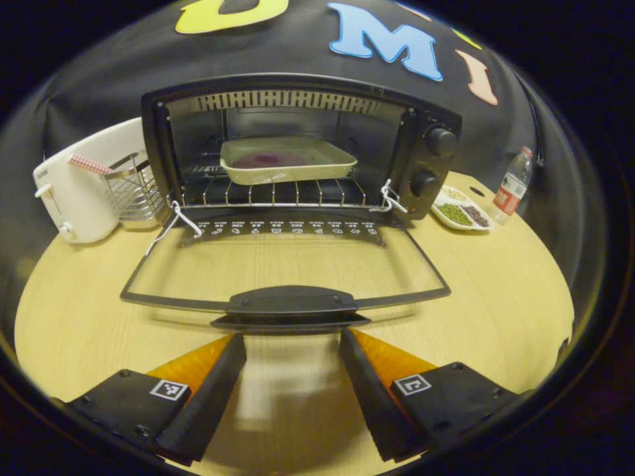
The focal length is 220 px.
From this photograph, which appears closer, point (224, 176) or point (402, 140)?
point (402, 140)

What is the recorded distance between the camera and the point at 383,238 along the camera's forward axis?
27.2 centimetres

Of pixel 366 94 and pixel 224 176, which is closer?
pixel 366 94

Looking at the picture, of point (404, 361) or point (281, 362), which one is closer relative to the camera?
point (404, 361)

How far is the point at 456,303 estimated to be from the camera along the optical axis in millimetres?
200

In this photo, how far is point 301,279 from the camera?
208 millimetres

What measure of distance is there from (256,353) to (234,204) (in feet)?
0.612

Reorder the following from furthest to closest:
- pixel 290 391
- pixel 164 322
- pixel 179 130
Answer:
pixel 179 130 → pixel 164 322 → pixel 290 391

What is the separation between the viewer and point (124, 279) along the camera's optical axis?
6.63 inches

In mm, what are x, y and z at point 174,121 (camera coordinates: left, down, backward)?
(152, -153, -162)

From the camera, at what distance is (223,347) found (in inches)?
4.30

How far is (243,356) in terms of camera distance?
124mm

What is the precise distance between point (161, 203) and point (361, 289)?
0.303m

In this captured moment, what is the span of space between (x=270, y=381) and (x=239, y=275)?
124mm

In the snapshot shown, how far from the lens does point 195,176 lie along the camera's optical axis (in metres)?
0.250

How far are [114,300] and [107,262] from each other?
0.082 m

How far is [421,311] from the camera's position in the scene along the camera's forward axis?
19.1 centimetres

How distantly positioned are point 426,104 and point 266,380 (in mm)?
321

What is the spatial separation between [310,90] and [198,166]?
0.204 m

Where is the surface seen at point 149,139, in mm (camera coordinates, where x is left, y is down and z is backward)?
(173, -124, -149)

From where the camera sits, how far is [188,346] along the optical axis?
0.131 m

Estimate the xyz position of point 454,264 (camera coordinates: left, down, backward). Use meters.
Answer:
(-0.194, 0.040, -0.248)

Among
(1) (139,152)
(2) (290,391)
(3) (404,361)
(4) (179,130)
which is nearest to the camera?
(3) (404,361)
